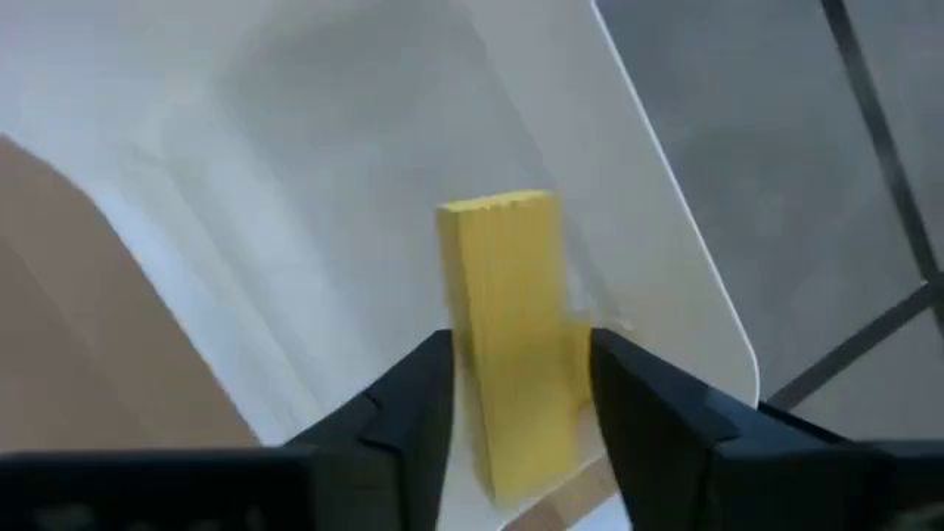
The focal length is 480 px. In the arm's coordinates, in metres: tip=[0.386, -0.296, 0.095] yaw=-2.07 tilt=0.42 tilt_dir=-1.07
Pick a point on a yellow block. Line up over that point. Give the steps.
Yellow block: pixel (508, 332)
Going straight down, the gripper lands at: (528, 348)
Error right in the picture ~ -0.007 m
Error up in the picture ~ 0.004 m
Picture right, in the arm's axes = (cos(yaw), sin(yaw)) = (cos(-2.07), sin(-2.07)) = (-0.479, -0.878)
Picture up, in the arm's axes = (-sin(yaw), cos(yaw)) = (0.878, -0.479)
Move = error right * picture right + error up * picture up = -0.007 * (-0.479, -0.878) + 0.004 * (0.878, -0.479) = (0.007, 0.004) m
Goal = tip + move = (0.386, -0.296) + (0.007, 0.004) = (0.393, -0.292) m
Distance to move = sqrt(0.007**2 + 0.004**2) = 0.008 m
Already lined up (within 0.02 m)? 0.008 < 0.02, so yes
